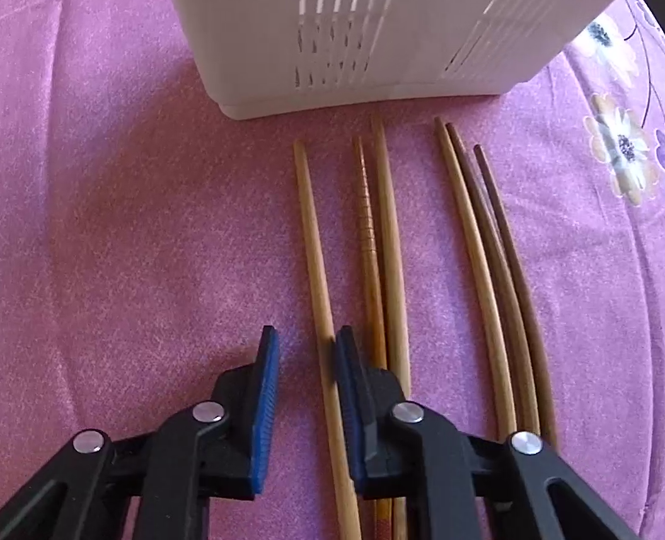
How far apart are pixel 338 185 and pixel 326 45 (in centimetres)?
5.5

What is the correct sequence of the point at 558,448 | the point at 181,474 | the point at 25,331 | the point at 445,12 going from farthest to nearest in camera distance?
the point at 558,448 > the point at 25,331 > the point at 445,12 > the point at 181,474

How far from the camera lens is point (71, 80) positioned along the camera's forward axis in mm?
133

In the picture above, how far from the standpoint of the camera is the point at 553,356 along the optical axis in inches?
5.76

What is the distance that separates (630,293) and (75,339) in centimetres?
25.2

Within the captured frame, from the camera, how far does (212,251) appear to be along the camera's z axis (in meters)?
0.134

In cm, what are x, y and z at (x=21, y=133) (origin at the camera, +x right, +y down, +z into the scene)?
(-14.3, -6.1, 12.8)

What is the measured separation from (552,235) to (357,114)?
0.325ft

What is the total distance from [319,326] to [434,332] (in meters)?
0.043

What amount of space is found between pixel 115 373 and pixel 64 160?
91 millimetres

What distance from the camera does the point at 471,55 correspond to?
113 millimetres

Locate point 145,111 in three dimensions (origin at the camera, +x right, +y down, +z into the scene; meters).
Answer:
(-0.076, -0.064, 0.136)

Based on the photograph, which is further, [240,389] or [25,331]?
[25,331]

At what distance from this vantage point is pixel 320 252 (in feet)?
0.452

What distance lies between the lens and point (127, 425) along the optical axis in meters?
0.124

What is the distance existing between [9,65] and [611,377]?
34.7 cm

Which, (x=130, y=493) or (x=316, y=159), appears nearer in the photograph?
(x=130, y=493)

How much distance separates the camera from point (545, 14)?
0.291 ft

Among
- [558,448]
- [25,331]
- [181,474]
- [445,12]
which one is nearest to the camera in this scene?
[181,474]

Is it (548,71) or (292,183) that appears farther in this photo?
(548,71)

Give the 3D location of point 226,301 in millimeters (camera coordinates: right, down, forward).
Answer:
(-37, 11, 133)

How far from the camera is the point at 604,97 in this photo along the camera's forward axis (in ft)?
0.544

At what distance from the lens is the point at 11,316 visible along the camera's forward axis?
12.1cm
